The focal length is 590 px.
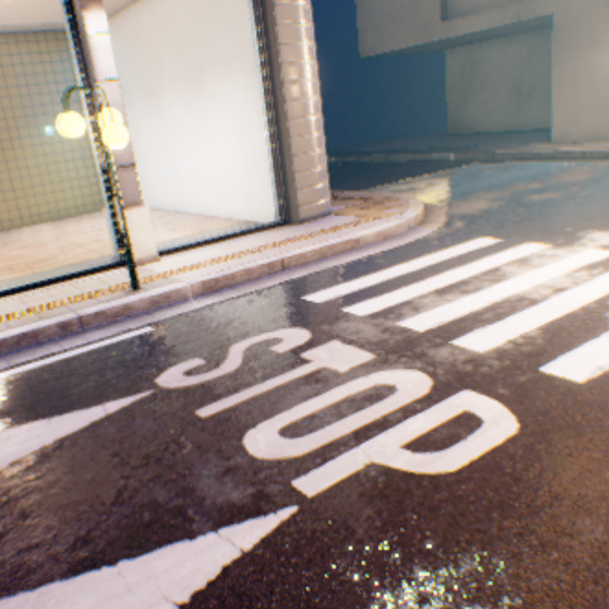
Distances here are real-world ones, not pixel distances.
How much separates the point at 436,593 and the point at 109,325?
503 centimetres

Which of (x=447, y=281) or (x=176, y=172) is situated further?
(x=176, y=172)

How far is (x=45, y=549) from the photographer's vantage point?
308cm

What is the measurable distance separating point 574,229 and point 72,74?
12078mm

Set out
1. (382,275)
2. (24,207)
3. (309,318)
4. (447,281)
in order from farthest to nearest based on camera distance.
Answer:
(24,207) → (382,275) → (447,281) → (309,318)

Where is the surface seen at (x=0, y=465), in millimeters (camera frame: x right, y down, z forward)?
(-2117, 1123, 3955)

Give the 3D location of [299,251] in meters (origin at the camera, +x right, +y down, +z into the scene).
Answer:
(-0.09, -0.72, 8.14)

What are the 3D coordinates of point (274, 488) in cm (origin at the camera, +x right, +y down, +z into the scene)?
(-19, 107, 341)

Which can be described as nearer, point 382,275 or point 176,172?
point 382,275

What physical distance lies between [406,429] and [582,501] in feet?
3.67

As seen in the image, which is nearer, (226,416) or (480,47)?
(226,416)

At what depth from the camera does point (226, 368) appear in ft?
16.9

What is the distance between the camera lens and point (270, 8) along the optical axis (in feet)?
29.7

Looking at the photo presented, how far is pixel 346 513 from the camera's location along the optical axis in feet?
10.3

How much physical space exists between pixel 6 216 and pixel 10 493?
40.0 ft

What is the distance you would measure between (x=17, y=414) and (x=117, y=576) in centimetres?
241

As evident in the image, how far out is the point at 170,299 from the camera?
23.2 ft

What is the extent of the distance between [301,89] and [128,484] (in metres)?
7.58

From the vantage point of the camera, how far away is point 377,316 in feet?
19.6

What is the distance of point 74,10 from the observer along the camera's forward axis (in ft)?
24.9

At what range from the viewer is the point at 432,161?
18377 mm

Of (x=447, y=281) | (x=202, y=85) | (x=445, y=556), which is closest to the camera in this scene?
(x=445, y=556)

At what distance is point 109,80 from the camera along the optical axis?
25.8ft
